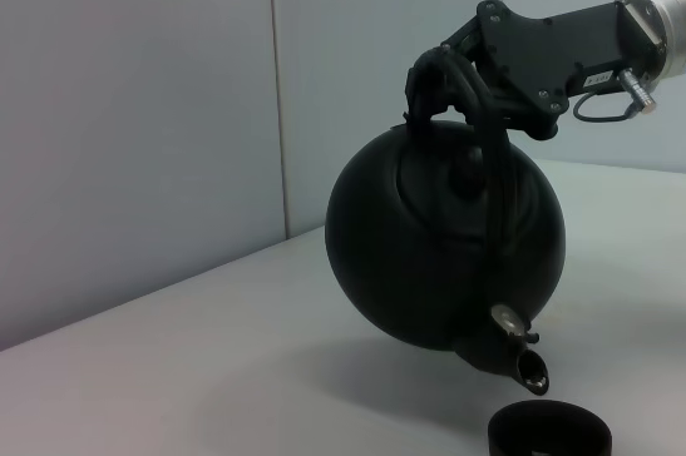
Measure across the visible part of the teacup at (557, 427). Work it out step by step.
Real size ~ 5.1 cm
Edge pixels: (488, 427), (608, 427)
Size in pixels = 608 - 488 = 120 px
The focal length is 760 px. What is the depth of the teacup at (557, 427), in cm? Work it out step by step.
Distance from the camera = focal length * real size / size in pixels = 760 * 5.1 / 120 = 32.3 cm
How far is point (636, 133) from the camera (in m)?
0.929
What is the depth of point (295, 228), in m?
0.712
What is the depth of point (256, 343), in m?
0.487
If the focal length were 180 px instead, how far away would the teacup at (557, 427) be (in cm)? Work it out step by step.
Distance from the camera = focal length * real size / size in pixels = 180 * 5.1 / 120 = 7.6 cm
